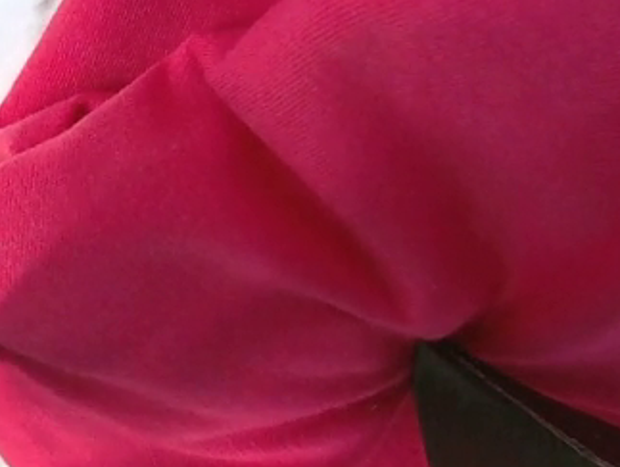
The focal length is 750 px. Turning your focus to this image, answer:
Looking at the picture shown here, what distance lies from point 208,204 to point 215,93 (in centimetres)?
1.8

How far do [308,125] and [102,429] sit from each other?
0.241ft

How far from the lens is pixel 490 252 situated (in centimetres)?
12.4

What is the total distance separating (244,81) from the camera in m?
0.116

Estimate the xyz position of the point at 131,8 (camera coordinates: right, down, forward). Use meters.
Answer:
(-0.028, -0.036, 0.118)

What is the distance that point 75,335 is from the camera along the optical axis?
12.7 cm

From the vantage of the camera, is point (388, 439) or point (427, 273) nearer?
point (427, 273)

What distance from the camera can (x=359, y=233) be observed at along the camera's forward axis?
0.399ft

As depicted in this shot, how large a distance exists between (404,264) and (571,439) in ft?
0.121

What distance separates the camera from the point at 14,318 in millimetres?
125

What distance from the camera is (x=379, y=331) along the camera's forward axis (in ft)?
0.438

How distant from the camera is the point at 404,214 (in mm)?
120

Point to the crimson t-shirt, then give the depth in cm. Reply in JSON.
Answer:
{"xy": [363, 181], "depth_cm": 11.8}

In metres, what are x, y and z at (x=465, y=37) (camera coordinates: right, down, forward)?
(0.021, -0.027, 0.108)

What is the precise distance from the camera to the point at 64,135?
0.386ft

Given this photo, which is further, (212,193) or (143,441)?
(143,441)

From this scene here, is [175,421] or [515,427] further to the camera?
[175,421]
